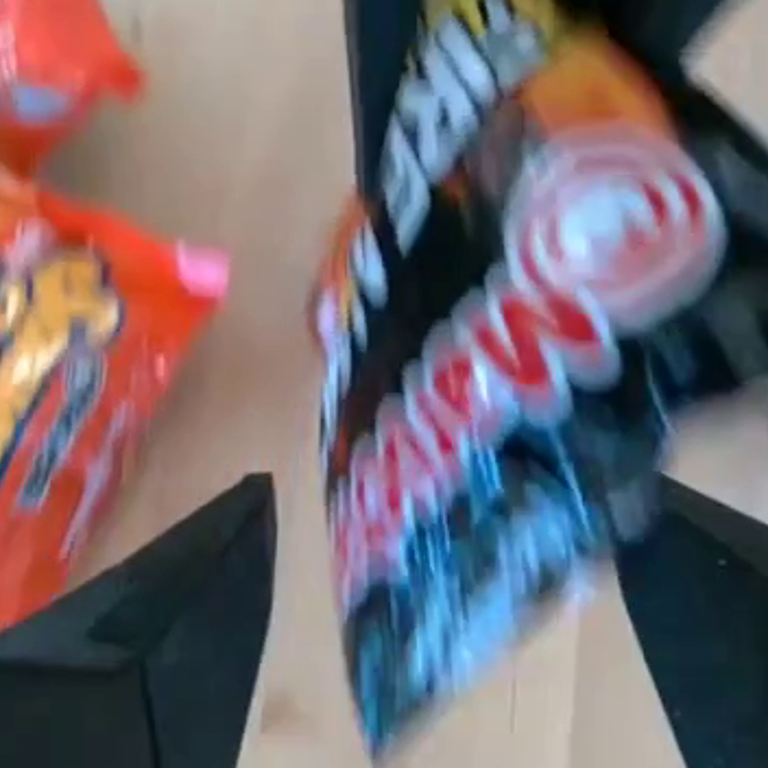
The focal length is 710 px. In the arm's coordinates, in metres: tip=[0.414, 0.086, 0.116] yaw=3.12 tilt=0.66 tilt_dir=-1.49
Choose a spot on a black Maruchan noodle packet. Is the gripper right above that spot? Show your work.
Black Maruchan noodle packet: at (590, 265)
Spot straight below the gripper: (425, 558)
Offset right in the picture: about 0.018 m
Offset up in the picture: about 0.022 m
Picture right, in the arm's axes = (cos(yaw), sin(yaw)) = (cos(3.12), sin(3.12)) = (-1.000, 0.022)
Picture up, in the arm's axes = (-sin(yaw), cos(yaw)) = (-0.022, -1.000)
Move = offset right * picture right + offset up * picture up = 0.018 * (-1.000, 0.022) + 0.022 * (-0.022, -1.000) = (-0.018, -0.022) m
Target = tip + move = (0.414, 0.086) + (-0.018, -0.022) = (0.396, 0.064) m
Length of the move = sqrt((-0.018)^2 + (-0.022)^2) = 0.028 m
Lined up (within 0.02 m)? 0.028 >= 0.02, so no
